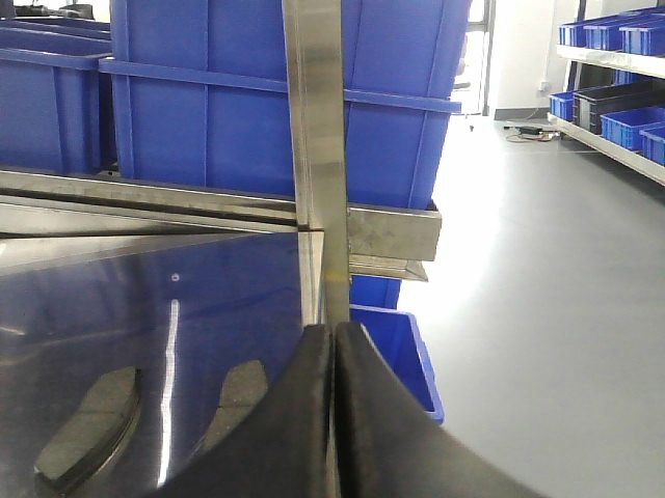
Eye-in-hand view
Operator: Give me the depth of the spot at pixel (503,228).
Robot: 305.9 cm
Operator: Distance of the spot at pixel (430,20) from the lens?
Robot: 68.2 cm
Operator: Ranking the spot at pixel (247,309) and the spot at pixel (259,159) by distance from the camera, which comes out farther?
Robot: The spot at pixel (259,159)
Operator: From this vantage point, how far off is the spot at pixel (44,203)?
Robot: 68.3 cm
